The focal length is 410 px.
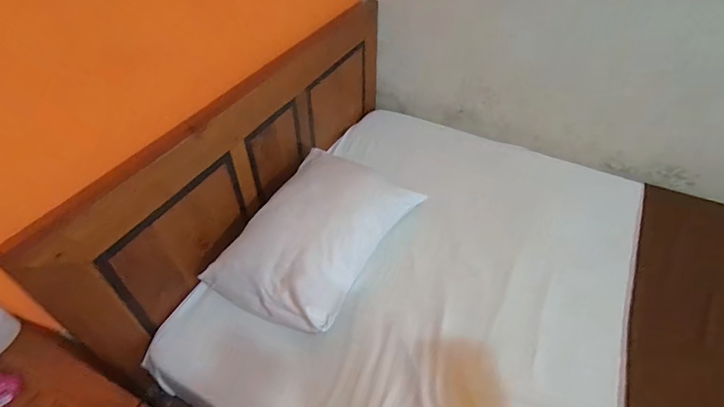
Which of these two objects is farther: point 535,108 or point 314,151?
point 535,108

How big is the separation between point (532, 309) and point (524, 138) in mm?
716

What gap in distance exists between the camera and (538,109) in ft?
4.67

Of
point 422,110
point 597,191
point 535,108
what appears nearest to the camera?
point 597,191

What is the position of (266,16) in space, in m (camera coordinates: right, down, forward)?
(-0.289, -0.563, 1.226)

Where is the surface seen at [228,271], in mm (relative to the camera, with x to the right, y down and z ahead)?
(-329, 166, 1001)

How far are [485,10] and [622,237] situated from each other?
83.4 centimetres

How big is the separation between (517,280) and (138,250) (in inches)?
35.71

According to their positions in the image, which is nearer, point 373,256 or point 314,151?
point 373,256

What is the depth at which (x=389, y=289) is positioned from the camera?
3.429ft

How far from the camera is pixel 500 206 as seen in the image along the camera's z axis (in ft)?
4.20

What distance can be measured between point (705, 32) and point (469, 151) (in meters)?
0.72

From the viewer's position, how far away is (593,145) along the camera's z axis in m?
1.41

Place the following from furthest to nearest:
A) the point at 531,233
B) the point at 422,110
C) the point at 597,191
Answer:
the point at 422,110, the point at 597,191, the point at 531,233

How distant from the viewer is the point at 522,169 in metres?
1.40

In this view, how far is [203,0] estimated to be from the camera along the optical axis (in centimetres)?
104.7

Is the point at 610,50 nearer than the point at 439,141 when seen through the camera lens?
Yes

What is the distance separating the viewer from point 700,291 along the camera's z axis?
98.2 cm

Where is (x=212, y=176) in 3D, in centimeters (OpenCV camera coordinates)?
(-35.7, -6.4, 97.5)

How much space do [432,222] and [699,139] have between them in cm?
85.4

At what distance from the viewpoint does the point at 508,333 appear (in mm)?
958

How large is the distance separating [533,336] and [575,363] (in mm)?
99

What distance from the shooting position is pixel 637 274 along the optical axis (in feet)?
3.48
